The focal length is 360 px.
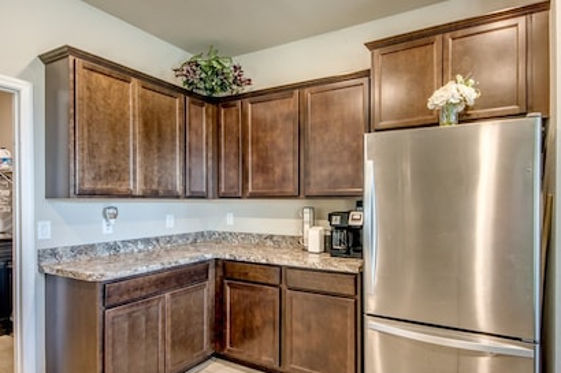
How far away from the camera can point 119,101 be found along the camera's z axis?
2.56m

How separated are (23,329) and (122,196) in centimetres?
105

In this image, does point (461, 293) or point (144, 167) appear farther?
point (144, 167)

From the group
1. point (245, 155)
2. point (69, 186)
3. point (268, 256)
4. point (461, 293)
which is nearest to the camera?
point (461, 293)

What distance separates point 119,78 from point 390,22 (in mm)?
2130

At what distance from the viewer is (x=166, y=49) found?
3403 millimetres

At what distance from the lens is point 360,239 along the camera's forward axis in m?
2.69

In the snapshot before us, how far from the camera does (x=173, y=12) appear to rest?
288 centimetres

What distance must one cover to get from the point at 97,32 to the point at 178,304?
215cm

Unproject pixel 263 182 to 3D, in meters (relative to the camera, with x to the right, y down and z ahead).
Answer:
(-0.15, -0.03, 3.10)

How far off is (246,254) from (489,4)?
2.52m

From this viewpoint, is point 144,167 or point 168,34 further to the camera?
point 168,34

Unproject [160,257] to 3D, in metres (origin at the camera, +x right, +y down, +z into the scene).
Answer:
(-0.89, 0.54, 2.66)

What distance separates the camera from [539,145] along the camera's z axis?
1.67m

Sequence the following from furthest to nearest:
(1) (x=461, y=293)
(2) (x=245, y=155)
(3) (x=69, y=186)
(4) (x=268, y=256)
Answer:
(2) (x=245, y=155)
(4) (x=268, y=256)
(3) (x=69, y=186)
(1) (x=461, y=293)

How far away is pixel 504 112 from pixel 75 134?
2601 mm

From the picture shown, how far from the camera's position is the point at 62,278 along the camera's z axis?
89.5 inches

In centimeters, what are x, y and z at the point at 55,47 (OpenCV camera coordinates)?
(-155, -96, 254)

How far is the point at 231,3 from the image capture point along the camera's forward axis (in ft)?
9.03

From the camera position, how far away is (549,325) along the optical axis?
189 cm

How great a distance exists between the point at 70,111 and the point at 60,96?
0.15 meters

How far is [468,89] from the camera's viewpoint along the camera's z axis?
2.01 meters
